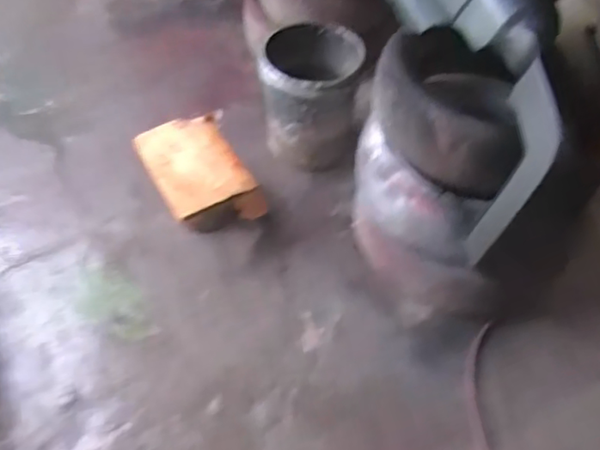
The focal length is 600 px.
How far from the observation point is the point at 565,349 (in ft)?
5.002

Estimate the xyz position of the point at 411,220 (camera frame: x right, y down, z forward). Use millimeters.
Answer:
(269, -11, 1446)

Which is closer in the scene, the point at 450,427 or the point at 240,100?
the point at 450,427

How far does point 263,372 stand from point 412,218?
0.527m

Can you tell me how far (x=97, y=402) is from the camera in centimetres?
143.2

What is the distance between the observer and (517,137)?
1258mm

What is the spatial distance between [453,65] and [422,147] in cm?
33.2

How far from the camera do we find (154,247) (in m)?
1.756

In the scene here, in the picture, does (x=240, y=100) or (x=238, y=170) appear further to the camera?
(x=240, y=100)

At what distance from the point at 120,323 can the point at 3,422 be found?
0.353 metres

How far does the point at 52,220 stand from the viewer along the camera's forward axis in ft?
5.825

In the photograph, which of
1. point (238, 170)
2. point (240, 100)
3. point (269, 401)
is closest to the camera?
point (269, 401)

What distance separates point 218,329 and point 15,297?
543 mm

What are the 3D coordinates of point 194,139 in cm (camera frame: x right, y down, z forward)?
(-29.5, -23.9, 167.4)

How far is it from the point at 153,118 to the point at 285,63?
1.719 feet

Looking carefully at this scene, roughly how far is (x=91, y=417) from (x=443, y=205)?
0.968 m

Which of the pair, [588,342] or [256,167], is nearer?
[588,342]

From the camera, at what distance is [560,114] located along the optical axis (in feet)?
4.125

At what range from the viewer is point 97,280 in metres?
1.644

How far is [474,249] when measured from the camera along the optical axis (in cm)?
137.3

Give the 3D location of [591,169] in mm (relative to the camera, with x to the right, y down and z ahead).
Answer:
(607, -115, 1244)

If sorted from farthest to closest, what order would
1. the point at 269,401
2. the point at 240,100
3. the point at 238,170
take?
the point at 240,100 → the point at 238,170 → the point at 269,401

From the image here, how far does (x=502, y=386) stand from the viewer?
1508mm
